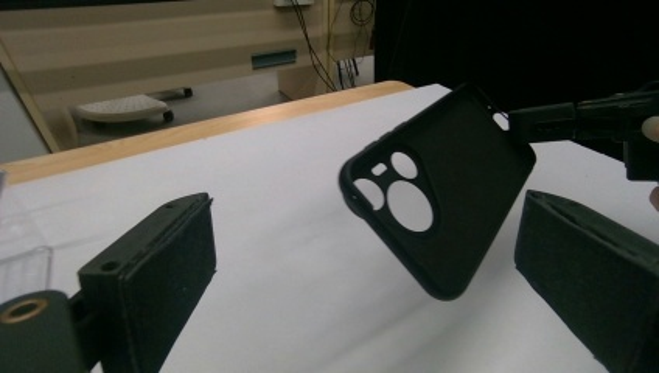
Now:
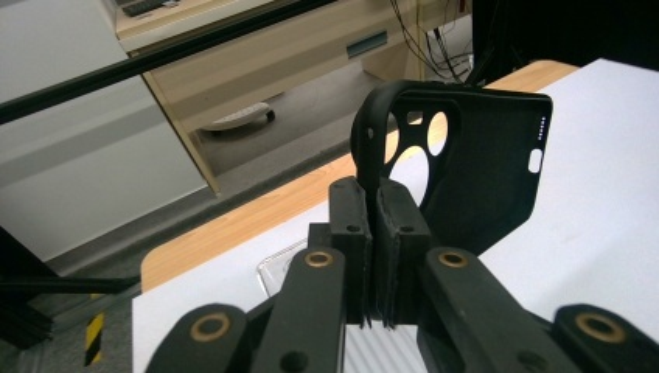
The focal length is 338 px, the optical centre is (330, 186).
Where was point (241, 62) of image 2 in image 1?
[124, 46]
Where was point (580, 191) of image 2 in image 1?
hidden
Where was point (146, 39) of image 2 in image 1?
out of view
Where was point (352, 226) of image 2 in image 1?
on the gripper
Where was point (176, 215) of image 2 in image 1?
hidden
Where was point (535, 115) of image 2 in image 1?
moved
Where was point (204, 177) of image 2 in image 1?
hidden
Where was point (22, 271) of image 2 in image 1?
out of view
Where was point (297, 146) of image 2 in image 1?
hidden
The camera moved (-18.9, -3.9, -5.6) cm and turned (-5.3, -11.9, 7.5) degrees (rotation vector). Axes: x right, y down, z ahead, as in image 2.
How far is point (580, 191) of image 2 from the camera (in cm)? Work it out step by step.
In image 1: hidden, so can't triangulate
Estimated depth ≈ 37.9 cm
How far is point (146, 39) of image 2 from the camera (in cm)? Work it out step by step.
In image 1: out of view, so can't triangulate
Estimated depth ≈ 110.3 cm
